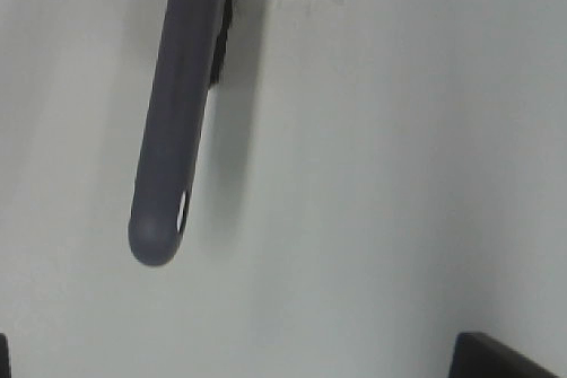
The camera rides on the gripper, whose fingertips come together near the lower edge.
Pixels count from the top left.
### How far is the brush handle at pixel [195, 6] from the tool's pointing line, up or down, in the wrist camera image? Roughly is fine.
3 inches up.

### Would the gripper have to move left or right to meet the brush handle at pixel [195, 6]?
Left.

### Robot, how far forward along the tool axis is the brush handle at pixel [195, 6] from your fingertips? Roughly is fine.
8 inches.

